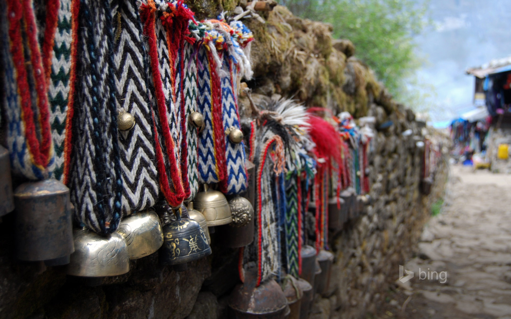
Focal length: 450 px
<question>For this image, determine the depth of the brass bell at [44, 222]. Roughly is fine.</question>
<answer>It's 68 centimeters away.</answer>
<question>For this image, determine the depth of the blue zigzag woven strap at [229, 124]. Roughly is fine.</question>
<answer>It's 105 centimeters away.</answer>
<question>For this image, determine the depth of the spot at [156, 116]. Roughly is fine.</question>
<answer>It's 87 centimeters away.</answer>
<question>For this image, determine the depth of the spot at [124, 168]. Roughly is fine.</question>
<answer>It's 81 centimeters away.</answer>
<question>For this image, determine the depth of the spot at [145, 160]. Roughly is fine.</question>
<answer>It's 84 centimeters away.</answer>
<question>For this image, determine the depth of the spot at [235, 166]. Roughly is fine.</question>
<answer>It's 107 centimeters away.</answer>
